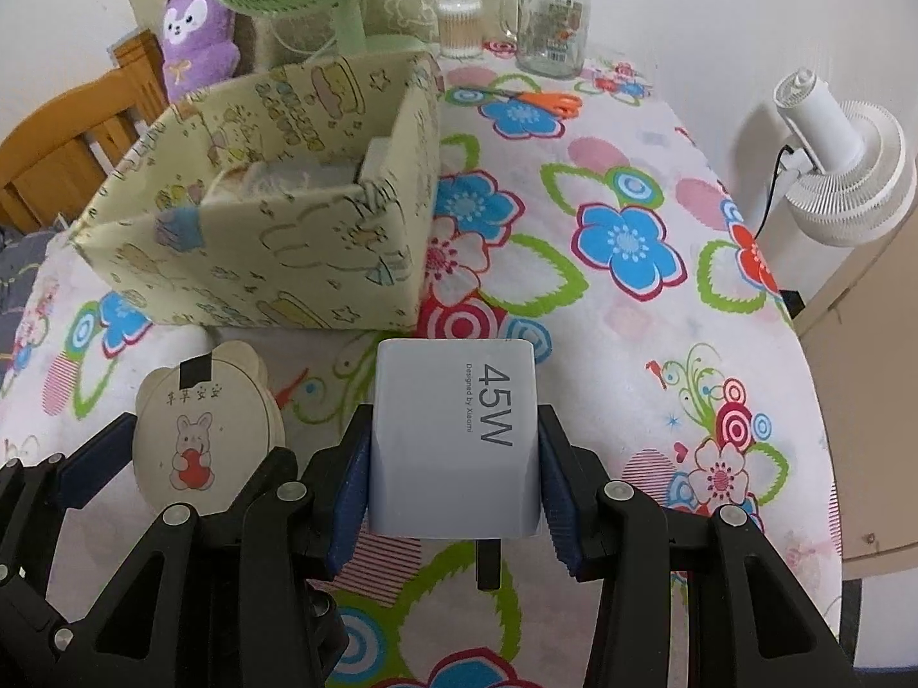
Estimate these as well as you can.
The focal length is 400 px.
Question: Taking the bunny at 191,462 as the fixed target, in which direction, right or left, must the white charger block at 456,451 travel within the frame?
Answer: Left.

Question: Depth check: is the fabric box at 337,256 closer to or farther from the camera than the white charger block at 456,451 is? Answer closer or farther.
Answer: Farther.

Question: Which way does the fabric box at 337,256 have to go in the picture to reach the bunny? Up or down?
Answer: Down.

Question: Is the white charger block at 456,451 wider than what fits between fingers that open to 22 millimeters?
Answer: Yes.

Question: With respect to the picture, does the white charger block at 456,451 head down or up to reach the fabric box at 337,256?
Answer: Up.

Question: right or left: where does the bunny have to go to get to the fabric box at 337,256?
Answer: Right.

